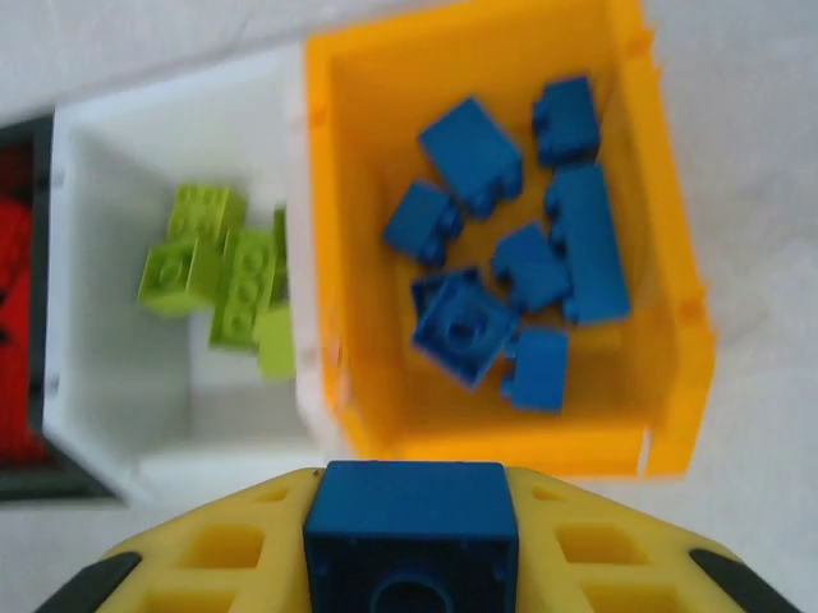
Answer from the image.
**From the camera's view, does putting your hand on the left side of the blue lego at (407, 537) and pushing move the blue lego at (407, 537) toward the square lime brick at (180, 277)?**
no

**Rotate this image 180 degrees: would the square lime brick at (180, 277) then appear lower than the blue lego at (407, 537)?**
yes

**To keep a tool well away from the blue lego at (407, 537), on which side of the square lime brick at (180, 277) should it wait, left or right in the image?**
left

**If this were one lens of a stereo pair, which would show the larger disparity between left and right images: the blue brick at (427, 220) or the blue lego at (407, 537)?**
the blue lego

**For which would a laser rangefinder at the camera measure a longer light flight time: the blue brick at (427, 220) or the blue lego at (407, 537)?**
the blue brick

